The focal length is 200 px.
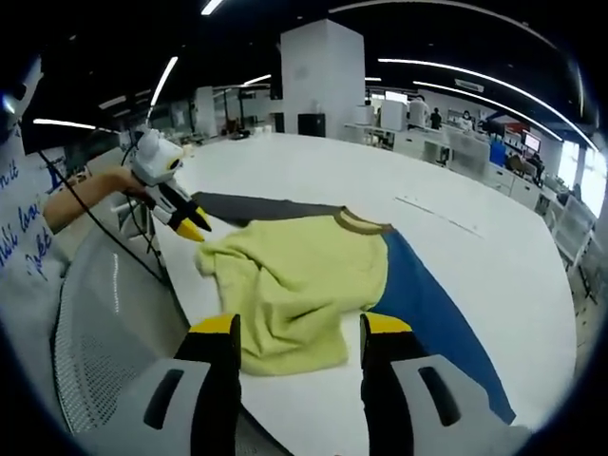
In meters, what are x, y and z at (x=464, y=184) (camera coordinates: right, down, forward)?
(0.710, -0.191, 0.649)

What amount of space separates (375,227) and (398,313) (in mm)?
205

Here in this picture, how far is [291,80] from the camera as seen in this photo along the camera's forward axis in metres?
2.65

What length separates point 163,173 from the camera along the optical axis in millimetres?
253

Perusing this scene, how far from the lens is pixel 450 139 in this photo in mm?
1285

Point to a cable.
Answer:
[123,247]

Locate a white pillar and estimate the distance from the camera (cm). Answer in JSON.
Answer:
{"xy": [322, 76], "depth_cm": 233.4}

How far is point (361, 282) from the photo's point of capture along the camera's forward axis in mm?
263

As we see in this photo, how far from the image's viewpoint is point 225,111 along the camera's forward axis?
5241 millimetres

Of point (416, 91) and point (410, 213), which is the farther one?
point (416, 91)

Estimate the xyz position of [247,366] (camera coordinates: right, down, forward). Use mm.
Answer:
(-60, 153, 179)

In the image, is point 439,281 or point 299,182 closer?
point 439,281

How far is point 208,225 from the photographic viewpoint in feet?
1.08

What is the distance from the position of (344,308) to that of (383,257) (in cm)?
13.0

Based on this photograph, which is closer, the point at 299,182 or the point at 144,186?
the point at 144,186

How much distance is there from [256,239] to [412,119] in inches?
171.31

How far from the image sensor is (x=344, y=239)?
1.227 feet

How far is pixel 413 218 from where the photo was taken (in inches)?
17.16

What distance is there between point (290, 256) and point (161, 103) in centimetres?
684.1
